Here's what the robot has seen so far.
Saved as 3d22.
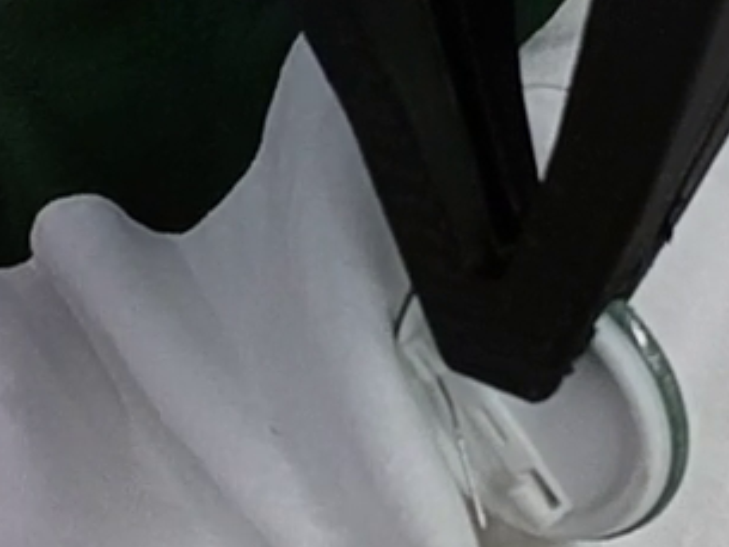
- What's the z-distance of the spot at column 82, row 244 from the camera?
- Around 164 mm.
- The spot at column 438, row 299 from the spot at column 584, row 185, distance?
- I'd say 27 mm.
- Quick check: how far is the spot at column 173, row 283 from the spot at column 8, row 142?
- My estimate is 75 mm.
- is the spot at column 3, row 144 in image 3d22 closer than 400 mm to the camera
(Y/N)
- Y
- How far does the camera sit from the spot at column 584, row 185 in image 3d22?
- Looks like 69 mm.
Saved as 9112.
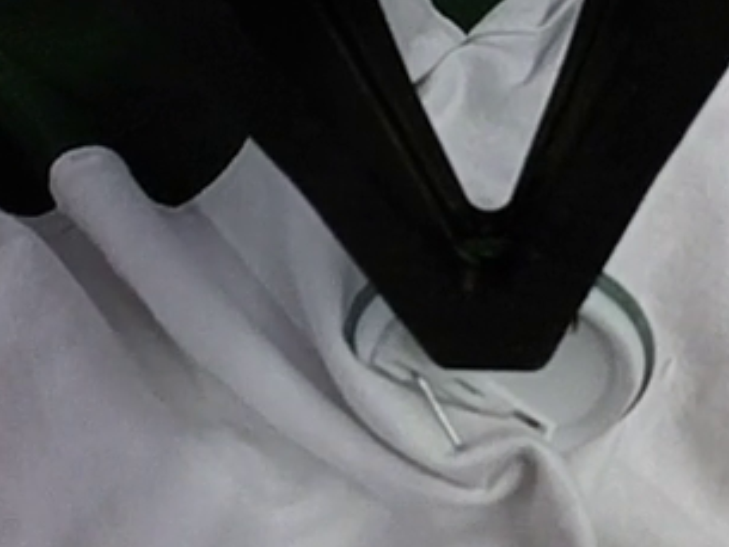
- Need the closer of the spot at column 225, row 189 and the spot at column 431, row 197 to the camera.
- the spot at column 431, row 197
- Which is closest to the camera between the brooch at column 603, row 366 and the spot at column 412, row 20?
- The brooch at column 603, row 366 is nearer.
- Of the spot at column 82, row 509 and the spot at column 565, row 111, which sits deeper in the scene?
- The more distant is the spot at column 82, row 509.
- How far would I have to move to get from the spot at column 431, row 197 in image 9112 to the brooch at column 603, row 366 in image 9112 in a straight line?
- I get 35 mm.
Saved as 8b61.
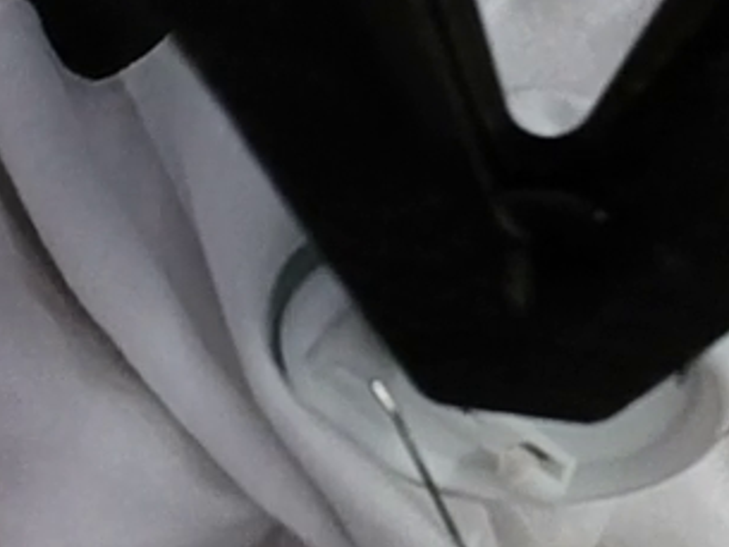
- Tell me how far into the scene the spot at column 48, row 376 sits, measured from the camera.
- Close to 114 mm.
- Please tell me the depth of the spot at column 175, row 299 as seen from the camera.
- Close to 104 mm.
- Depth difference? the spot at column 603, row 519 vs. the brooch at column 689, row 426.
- Roughly 43 mm.
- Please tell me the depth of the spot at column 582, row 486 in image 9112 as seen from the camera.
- Roughly 138 mm.
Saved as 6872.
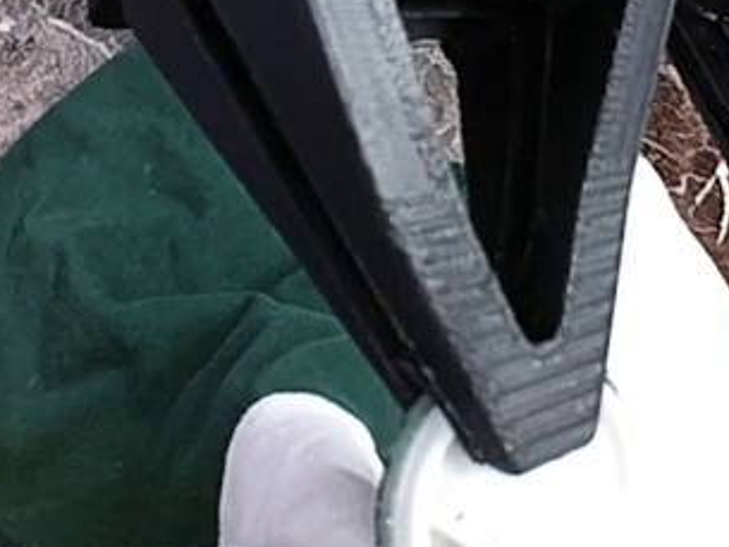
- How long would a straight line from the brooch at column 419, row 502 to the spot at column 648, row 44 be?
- Roughly 63 mm.
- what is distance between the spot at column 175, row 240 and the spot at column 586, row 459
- Roughly 207 mm in a straight line.
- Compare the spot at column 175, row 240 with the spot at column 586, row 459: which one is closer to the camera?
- The closer one is the spot at column 586, row 459.
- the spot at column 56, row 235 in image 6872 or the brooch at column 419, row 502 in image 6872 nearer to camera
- Should be the brooch at column 419, row 502 in image 6872.
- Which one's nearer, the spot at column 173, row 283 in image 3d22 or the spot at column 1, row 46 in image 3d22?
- The spot at column 173, row 283 in image 3d22 is closer to the camera.
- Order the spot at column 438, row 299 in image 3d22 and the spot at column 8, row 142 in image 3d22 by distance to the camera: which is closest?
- I'd say the spot at column 438, row 299 in image 3d22.
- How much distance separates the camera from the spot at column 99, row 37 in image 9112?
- I'd say 217 mm.
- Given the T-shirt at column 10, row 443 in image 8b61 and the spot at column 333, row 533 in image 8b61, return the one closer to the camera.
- Going with the spot at column 333, row 533 in image 8b61.
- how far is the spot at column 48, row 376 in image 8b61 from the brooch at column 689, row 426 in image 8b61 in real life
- 88 mm or so.
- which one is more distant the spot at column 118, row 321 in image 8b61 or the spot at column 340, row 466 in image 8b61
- That's the spot at column 118, row 321 in image 8b61.
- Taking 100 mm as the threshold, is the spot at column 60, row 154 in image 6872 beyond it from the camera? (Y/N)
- Y
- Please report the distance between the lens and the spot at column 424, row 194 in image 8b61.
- Estimated at 44 mm.
